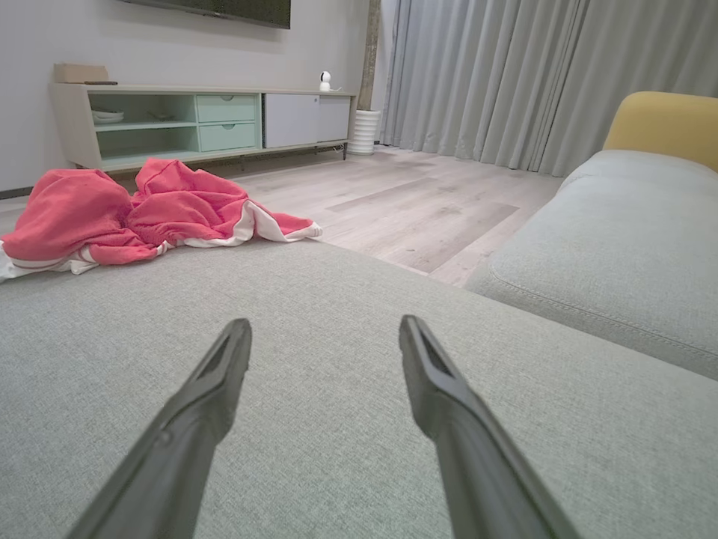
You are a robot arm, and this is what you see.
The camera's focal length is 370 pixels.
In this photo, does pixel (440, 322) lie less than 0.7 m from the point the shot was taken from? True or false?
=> true
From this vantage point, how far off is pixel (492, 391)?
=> Around 0.250 m.
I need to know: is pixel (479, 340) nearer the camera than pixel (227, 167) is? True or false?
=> true
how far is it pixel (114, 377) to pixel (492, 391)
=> Looks like 0.257 m.
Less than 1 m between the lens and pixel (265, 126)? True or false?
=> false
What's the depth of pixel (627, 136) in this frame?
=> Roughly 2.291 m.
